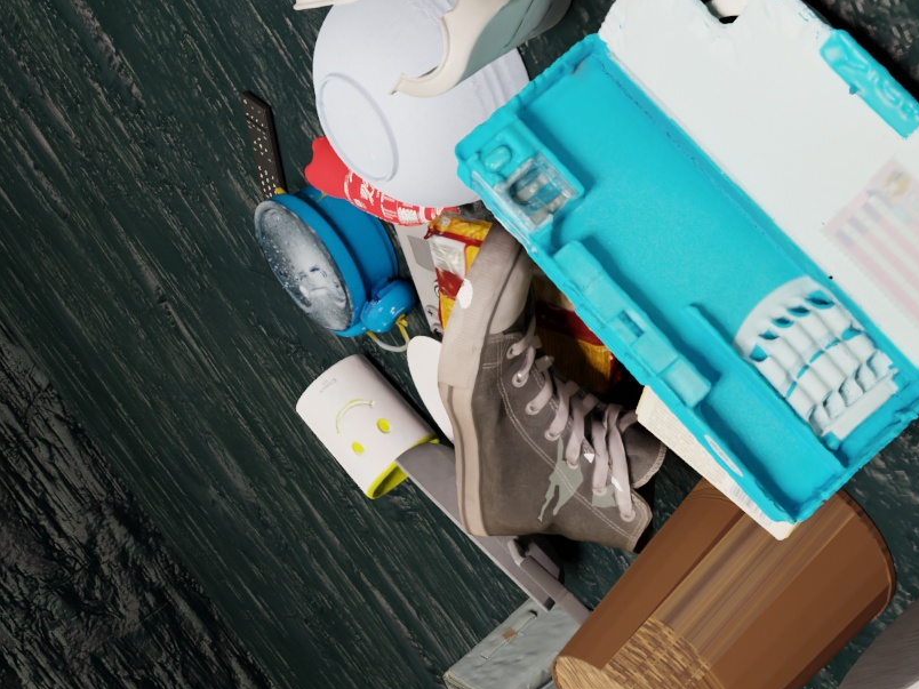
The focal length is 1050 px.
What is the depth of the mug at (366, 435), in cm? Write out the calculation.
Endpoints: (316, 378), (405, 477)
Real span ≈ 12.0 cm
Span in pixels = √((405 − 316)² + (477 − 378)²) = 133 px
Distance from the camera = focal length × real span / span in pixels = 1050 × 12.0 / 133 = 94.7 cm
